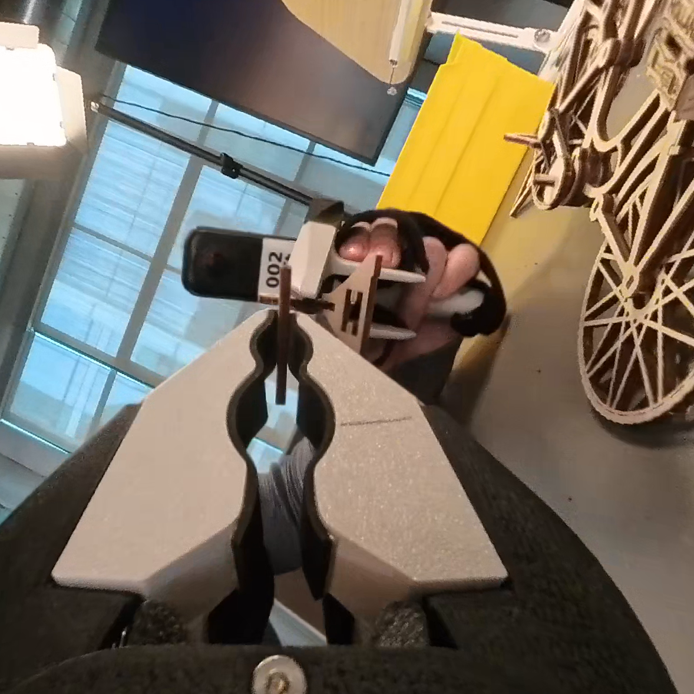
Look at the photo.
* **the dark wooden slat seen at (283, 343) distance from viewpoint:** 126 millimeters
* **pixel (133, 395) distance from viewpoint:** 3094 millimeters
* **pixel (439, 312) distance from viewpoint:** 260 millimeters
* **the built wooden bicycle model seen at (673, 159) distance from viewpoint:** 123 millimeters
* **pixel (425, 301) distance from viewpoint:** 253 millimeters
* **pixel (526, 189) distance from viewpoint:** 339 millimeters
* **pixel (549, 82) distance to camera:** 493 millimeters
* **the built wooden bicycle model seen at (673, 159) distance from the dark wooden slat seen at (283, 343):** 102 millimeters
